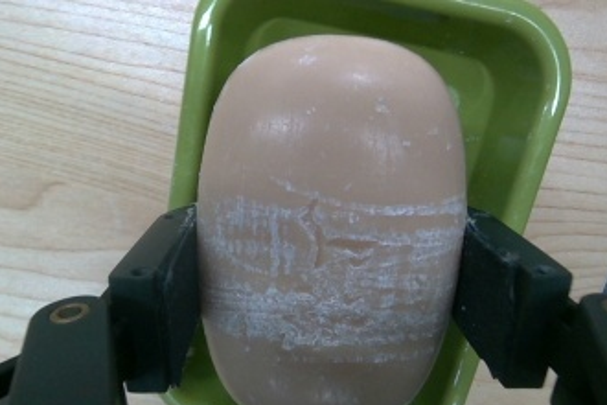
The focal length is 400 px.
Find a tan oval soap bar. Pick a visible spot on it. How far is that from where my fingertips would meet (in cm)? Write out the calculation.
Where the fingertips would meet: at (330, 244), depth ≈ 11.2 cm
Tan oval soap bar: at (330, 203), depth ≈ 7.1 cm
Ahead = object depth - fingertip depth = 7.1 - 11.2 = -4.1 cm
Right of the fingertips ≈ -0.3 cm
Down from the fingertips ≈ -1.0 cm
Total distance = √(ahead² + right² + down²) = √((-4.1)² + (-0.3)² + (-1.0)²) = 4.2 cm
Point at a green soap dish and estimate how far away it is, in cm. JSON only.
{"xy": [490, 41], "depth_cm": 10.8}
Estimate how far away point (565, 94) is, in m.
0.097
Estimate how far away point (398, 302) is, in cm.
7.7
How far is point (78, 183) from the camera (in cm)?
14.1
